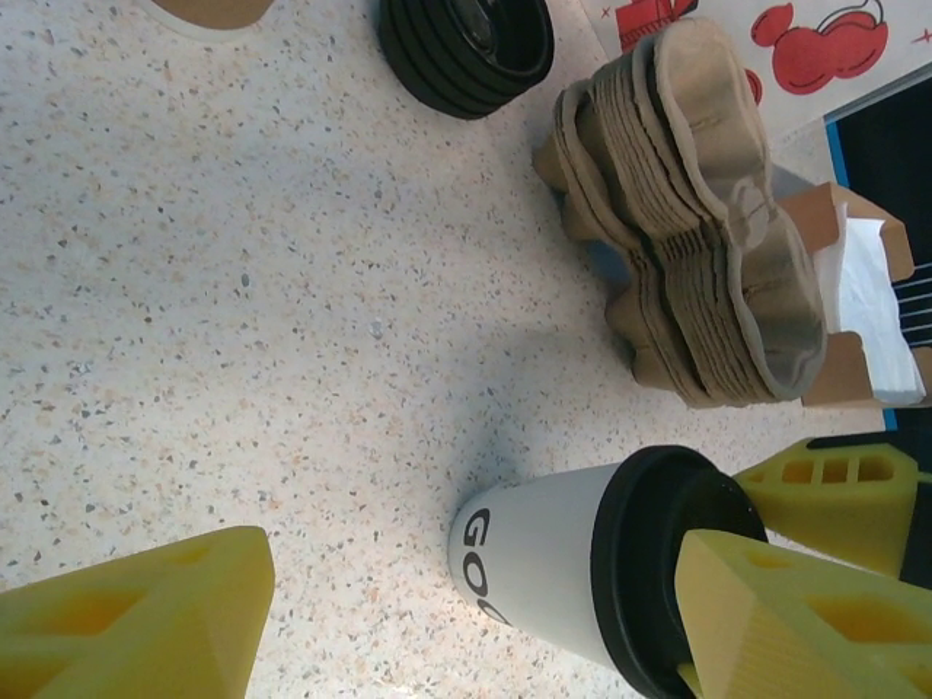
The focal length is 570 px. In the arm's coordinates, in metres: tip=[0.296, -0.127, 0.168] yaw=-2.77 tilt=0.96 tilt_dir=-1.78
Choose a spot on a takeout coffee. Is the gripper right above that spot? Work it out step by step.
Takeout coffee: pixel (542, 565)
Where the gripper would land: (220, 529)
Error right in the image ≈ 0.096 m
Error up in the image ≈ -0.012 m
Image right, in the arm's axes = (cos(yaw), sin(yaw)) = (cos(-2.77), sin(-2.77)) = (-0.932, -0.363)
Image up, in the arm's axes = (-sin(yaw), cos(yaw)) = (0.363, -0.932)
Move = error right × image right + error up × image up = 0.096 × (-0.932, -0.363) + (-0.012) × (0.363, -0.932) = (-0.094, -0.024) m
Goal = tip + move = (0.296, -0.127) + (-0.094, -0.024) = (0.202, -0.151) m
Distance to move = √((-0.094)² + (-0.024)²) = 0.097 m
Lined up (within 0.02 m)? 0.097 ≥ 0.02, so no
